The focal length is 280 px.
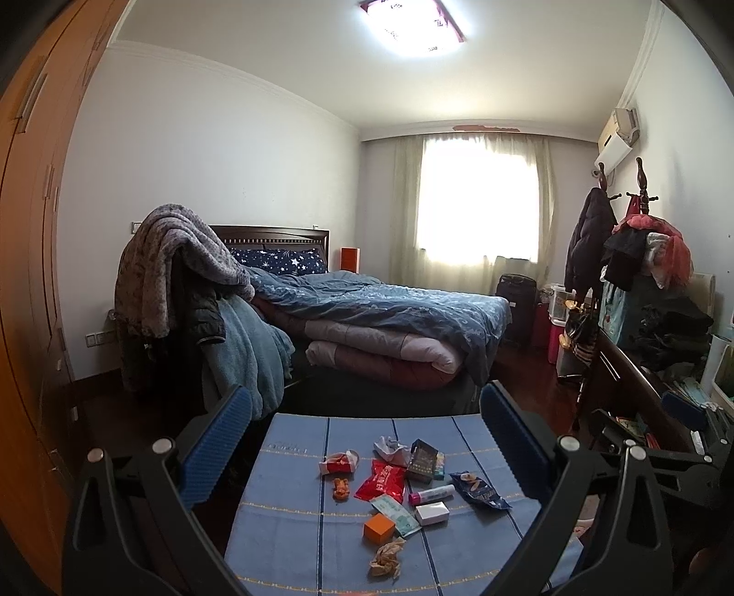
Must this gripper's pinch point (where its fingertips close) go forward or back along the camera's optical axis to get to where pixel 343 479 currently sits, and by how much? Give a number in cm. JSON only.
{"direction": "forward", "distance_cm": 32.1}

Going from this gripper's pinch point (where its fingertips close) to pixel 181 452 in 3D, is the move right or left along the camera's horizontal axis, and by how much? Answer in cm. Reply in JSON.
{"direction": "left", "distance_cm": 6.2}

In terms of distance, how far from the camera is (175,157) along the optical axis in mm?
1586

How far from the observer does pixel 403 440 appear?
24.21 inches

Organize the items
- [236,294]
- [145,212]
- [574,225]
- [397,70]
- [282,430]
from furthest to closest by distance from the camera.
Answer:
[574,225]
[397,70]
[145,212]
[236,294]
[282,430]

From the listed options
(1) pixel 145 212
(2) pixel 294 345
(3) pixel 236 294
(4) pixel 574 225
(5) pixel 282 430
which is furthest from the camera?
(4) pixel 574 225

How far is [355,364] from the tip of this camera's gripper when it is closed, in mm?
829

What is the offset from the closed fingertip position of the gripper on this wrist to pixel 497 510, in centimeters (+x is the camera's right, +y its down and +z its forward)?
(23.7, 34.5, 24.5)

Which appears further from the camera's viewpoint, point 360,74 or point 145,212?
point 360,74

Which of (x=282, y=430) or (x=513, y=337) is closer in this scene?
(x=282, y=430)

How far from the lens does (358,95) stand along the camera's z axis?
252.2 centimetres

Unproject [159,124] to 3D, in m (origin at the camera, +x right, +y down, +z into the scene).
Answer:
(-1.591, -1.376, 1.362)

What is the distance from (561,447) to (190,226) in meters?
0.839

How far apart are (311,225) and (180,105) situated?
201.0cm

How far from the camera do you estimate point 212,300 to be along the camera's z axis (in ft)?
2.396

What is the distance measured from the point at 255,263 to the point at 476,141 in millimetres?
2960

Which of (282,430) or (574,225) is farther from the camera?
(574,225)

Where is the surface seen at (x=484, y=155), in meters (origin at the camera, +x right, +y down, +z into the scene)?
(1.429, -1.845, 2.927)

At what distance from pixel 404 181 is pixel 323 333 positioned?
3066 millimetres

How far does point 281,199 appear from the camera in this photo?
2684 millimetres

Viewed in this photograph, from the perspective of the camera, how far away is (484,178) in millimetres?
2972

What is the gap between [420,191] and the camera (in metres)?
3.389

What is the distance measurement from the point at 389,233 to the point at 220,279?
3.130 metres

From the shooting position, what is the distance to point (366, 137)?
11.723 ft

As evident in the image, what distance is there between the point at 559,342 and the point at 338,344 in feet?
7.326

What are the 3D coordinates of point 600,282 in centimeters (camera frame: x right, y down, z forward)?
(144.8, -13.6, 131.5)

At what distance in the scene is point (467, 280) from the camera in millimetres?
3249
